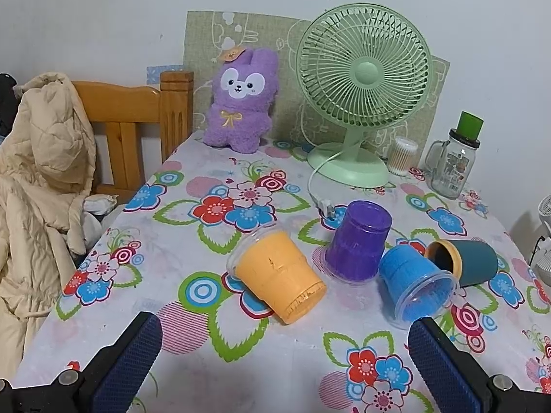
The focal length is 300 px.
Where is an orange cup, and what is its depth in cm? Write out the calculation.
Location: (280, 276)
Edge pixels: (256, 297), (300, 250)
Apparent size = √((300 - 256)² + (297 - 250)²) = 64 px
Real size ≈ 6.1 cm
Depth = focal length · real size / apparent size = 300 · 6.1 / 64 = 28.6 cm
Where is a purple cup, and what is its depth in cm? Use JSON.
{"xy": [357, 240], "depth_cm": 30.9}
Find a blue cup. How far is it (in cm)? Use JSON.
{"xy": [418, 281], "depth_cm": 26.2}
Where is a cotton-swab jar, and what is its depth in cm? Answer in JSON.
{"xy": [403, 155], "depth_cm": 59.4}
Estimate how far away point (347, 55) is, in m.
0.375
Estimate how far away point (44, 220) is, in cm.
42.8
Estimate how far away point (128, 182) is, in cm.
72.0
